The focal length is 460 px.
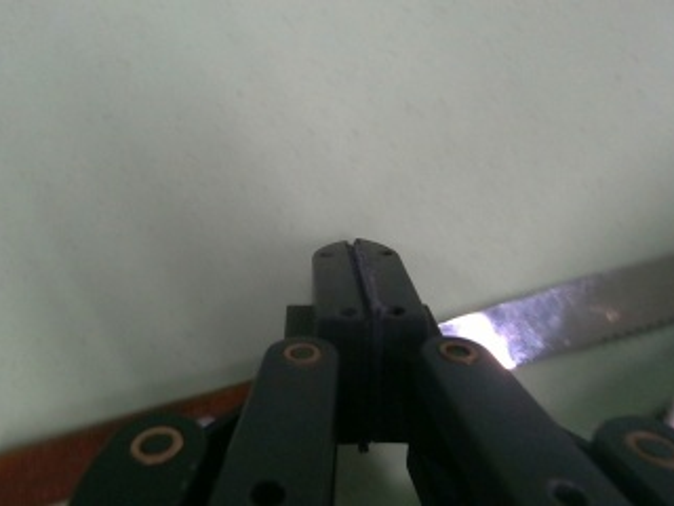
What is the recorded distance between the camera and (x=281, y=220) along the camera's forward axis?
0.376ft

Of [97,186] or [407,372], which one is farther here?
[97,186]

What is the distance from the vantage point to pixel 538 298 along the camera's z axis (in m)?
0.112

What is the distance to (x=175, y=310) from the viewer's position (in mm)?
115

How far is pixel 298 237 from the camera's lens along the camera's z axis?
0.114 m

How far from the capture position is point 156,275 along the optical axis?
116mm

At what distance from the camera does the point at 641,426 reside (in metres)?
0.061

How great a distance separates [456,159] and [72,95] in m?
0.102

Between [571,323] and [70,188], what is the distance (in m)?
0.131

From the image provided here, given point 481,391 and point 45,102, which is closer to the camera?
point 481,391

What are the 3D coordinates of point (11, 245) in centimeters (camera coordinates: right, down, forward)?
(-8.8, -0.2, 11.7)

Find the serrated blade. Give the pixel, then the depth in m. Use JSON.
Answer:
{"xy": [588, 302], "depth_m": 0.111}

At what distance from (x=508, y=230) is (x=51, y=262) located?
118mm

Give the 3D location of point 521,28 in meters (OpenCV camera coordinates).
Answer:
(0.045, -0.055, 0.114)

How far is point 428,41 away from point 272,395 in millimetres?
95

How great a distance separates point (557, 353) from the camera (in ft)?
0.364

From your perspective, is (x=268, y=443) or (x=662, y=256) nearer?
(x=268, y=443)

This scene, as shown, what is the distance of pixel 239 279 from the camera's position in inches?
4.51
